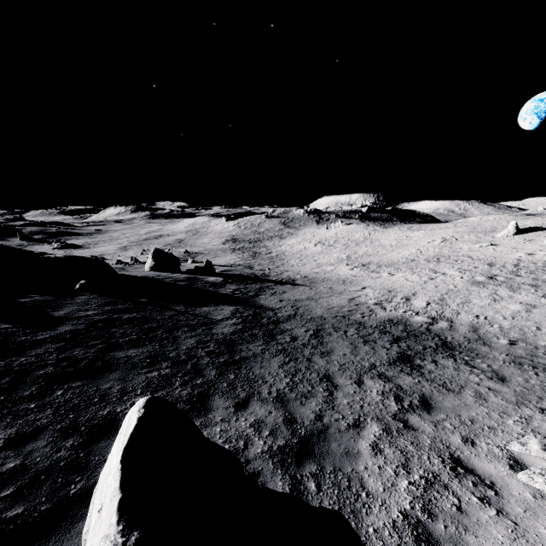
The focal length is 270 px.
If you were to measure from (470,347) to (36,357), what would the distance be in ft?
54.7

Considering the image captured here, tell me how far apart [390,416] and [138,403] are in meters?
6.92

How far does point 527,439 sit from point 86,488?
850 centimetres

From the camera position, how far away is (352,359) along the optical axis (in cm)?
1081

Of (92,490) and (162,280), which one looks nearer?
(92,490)

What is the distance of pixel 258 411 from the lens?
266 inches

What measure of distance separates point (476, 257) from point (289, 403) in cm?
3709

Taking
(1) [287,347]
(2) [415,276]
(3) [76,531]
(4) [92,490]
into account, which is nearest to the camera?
(3) [76,531]

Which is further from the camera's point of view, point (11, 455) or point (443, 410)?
point (443, 410)

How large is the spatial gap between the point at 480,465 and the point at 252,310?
492 inches

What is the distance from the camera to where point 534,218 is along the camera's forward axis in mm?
49062

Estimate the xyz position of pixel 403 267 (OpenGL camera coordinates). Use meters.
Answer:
(16.98, 0.72, -35.62)

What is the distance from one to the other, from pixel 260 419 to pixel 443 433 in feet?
14.1

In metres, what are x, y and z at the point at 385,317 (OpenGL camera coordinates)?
(7.02, -2.80, -17.09)

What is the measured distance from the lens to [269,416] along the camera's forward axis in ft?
21.7

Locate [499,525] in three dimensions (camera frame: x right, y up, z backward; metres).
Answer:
(3.39, -3.79, -4.09)

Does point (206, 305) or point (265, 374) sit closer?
point (265, 374)

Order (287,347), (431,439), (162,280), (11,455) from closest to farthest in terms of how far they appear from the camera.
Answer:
(11,455)
(431,439)
(287,347)
(162,280)

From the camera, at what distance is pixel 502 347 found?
12.5m

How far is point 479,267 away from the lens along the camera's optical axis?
28.7 m

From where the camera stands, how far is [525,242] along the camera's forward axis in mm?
36844

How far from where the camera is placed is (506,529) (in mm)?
4031

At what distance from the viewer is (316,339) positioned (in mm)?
12719
